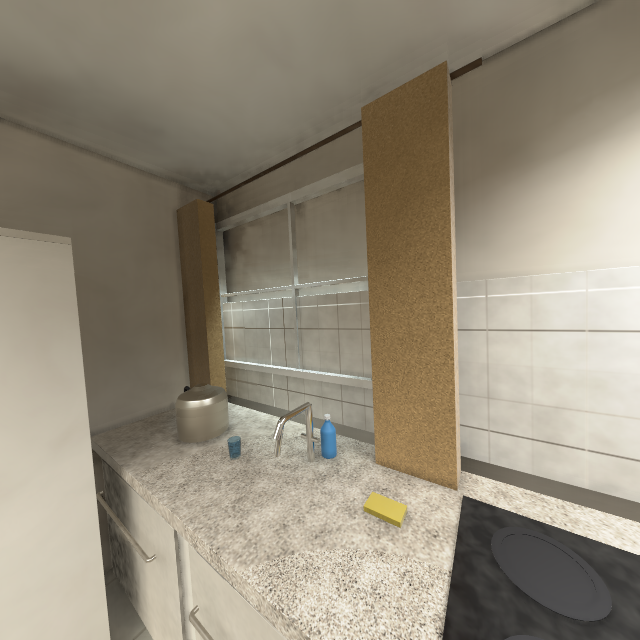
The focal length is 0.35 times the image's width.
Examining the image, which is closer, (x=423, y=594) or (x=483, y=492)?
(x=423, y=594)

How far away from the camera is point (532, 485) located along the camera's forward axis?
1.10 metres

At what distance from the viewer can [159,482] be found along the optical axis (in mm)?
1073

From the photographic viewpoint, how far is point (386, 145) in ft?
3.28

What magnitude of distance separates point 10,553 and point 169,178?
220.0 centimetres

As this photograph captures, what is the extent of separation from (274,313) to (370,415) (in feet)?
3.11

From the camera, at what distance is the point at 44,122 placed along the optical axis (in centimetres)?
131.7

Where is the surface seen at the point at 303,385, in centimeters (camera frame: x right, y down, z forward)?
(-11.4, 45.1, 169.2)

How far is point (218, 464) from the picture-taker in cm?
117.9

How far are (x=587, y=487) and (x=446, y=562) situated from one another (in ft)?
2.30

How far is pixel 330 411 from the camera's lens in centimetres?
157.8

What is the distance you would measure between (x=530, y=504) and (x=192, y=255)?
90.63 inches

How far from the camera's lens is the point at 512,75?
1045mm

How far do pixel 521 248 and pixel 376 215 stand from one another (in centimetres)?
64.8

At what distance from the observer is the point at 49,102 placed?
119.9 cm

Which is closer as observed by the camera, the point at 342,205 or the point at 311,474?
the point at 311,474

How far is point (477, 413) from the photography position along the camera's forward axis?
111.5cm

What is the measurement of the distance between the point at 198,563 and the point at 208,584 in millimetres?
71

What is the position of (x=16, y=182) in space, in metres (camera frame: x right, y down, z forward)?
(-1.617, -0.732, 1.310)

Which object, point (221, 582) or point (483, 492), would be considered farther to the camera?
point (483, 492)

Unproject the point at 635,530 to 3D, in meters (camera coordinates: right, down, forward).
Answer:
(0.960, 0.640, 0.748)

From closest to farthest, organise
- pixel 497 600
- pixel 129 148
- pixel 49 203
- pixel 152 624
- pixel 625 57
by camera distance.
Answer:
pixel 497 600, pixel 625 57, pixel 152 624, pixel 49 203, pixel 129 148

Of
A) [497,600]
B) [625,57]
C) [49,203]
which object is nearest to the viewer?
[497,600]
